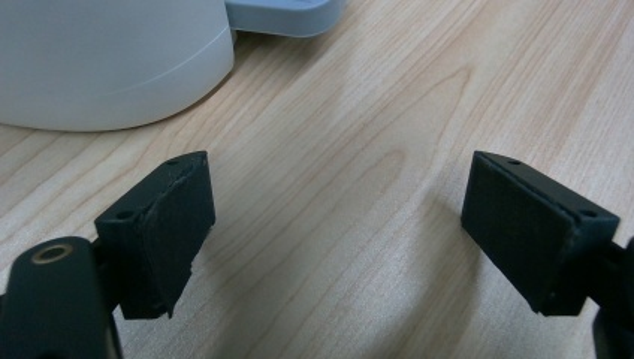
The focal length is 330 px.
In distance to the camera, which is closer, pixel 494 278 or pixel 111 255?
pixel 111 255

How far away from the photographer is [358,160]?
11.1cm

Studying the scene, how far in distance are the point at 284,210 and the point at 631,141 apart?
0.417 ft

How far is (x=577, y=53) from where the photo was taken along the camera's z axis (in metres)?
0.134

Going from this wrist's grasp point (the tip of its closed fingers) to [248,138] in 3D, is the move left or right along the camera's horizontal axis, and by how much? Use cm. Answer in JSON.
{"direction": "left", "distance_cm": 2.9}

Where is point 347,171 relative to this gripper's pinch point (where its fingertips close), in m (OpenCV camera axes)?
(0.006, 0.002, 0.002)

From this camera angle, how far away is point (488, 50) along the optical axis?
134mm

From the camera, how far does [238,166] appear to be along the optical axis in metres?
0.110

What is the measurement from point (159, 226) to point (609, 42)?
0.185 m

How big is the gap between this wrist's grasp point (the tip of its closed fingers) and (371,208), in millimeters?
19

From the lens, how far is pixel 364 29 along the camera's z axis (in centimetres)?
13.7

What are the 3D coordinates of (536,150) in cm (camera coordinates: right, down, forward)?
(7.8, -1.1, 11.5)

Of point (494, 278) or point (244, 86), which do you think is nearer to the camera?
point (494, 278)

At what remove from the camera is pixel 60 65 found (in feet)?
0.279

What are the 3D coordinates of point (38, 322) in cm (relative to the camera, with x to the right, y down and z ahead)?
(-4.1, 2.1, 4.8)

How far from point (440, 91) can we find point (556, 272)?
80 millimetres

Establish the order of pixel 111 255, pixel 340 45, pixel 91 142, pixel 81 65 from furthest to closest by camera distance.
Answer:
pixel 340 45, pixel 91 142, pixel 81 65, pixel 111 255

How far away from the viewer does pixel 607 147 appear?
0.379ft

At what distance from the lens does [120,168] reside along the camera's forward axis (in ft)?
0.356

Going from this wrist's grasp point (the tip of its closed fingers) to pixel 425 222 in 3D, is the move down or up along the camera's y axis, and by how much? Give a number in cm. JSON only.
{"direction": "down", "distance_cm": 1.8}

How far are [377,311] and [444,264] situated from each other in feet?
0.083

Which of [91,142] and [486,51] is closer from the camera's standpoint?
[91,142]

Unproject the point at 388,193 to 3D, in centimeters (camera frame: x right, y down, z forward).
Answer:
(2.3, 0.5, 10.7)

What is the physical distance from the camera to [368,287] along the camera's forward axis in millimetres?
94

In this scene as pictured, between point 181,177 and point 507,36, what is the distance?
0.466 feet

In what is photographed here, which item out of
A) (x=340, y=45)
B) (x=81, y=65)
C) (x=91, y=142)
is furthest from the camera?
(x=340, y=45)

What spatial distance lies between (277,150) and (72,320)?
0.247 feet
